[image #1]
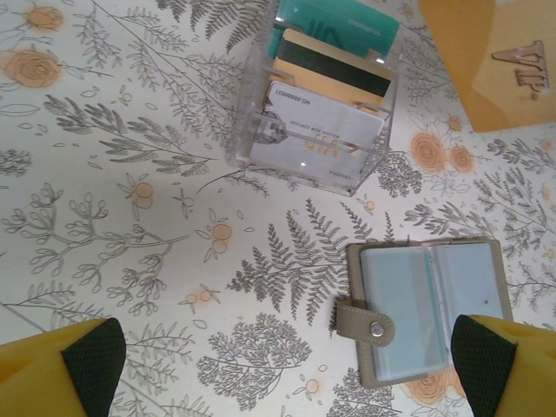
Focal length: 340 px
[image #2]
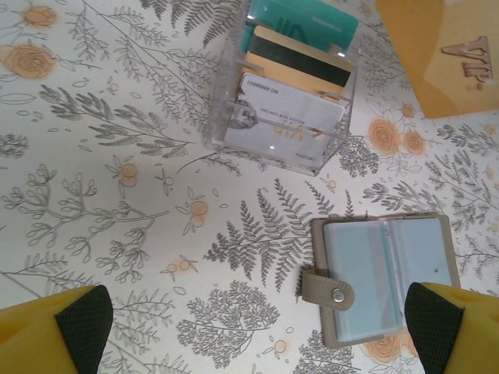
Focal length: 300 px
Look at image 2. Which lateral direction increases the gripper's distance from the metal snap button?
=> Left
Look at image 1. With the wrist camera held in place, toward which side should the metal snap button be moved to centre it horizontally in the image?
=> Left
